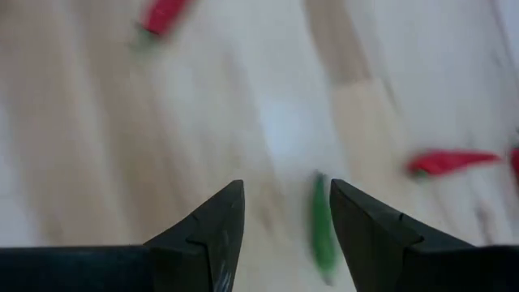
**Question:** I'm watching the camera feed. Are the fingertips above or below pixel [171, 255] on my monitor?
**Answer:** above

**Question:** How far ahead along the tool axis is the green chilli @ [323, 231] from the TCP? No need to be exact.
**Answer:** 3 centimetres

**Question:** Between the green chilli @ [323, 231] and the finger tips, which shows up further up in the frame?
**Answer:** the finger tips

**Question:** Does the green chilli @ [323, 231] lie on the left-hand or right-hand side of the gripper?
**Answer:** right

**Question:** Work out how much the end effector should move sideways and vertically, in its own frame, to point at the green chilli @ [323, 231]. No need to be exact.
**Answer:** 2 centimetres right / 4 centimetres down

